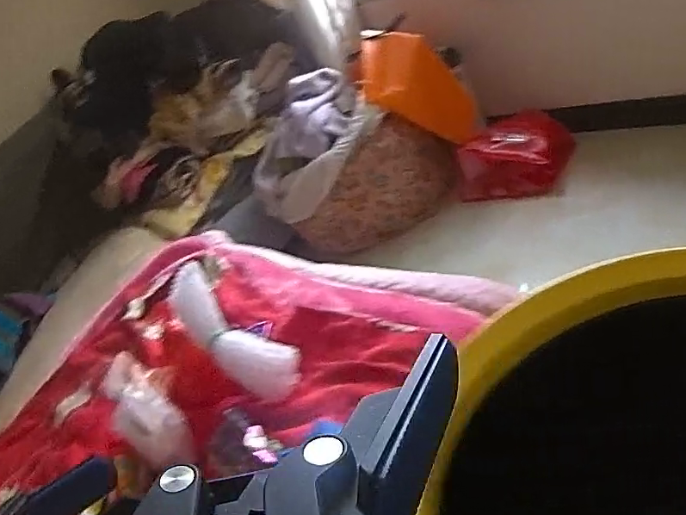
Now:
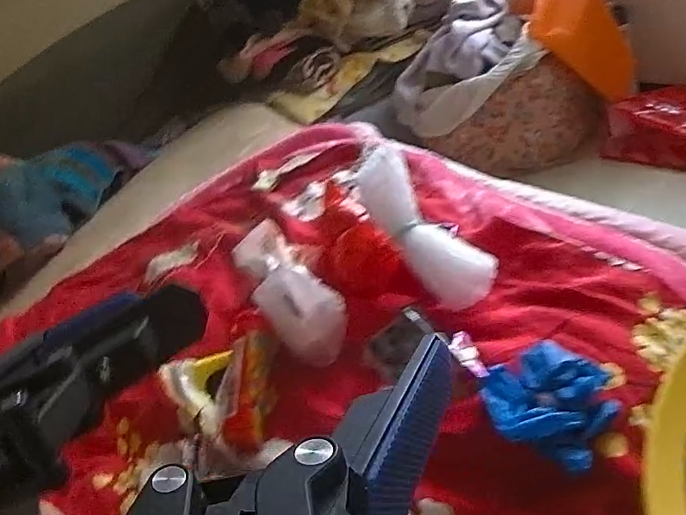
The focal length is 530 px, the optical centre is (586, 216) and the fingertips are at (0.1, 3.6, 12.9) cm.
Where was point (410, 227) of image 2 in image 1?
[217, 337]
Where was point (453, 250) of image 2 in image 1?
[257, 349]
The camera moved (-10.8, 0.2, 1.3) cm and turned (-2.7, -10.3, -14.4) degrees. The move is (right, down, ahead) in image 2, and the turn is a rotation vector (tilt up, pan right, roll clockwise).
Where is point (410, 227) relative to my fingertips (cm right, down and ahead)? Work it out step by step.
In image 1: (217, 337)
Lens distortion: too large to triangulate
Depth ≈ 36.4 cm
Right of the camera ≈ -12.6 cm
Down from the camera ≈ 0.8 cm
From the fingertips = (right, down, depth) - fingertips = (-12.6, 0.8, 36.4) - (0.1, 3.6, 12.9) = (-12.7, -2.8, 23.5) cm
Would closing now pinch that exact spot? no
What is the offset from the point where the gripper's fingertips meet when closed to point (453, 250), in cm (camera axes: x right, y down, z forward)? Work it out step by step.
In image 1: (257, 349)
Lens distortion: too large to triangulate
Depth ≈ 36.6 cm
Right of the camera ≈ -9.4 cm
Down from the camera ≈ 2.4 cm
From the fingertips = (right, down, depth) - fingertips = (-9.4, 2.4, 36.6) - (0.1, 3.6, 12.9) = (-9.5, -1.2, 23.7) cm
Would closing now pinch that exact spot? no
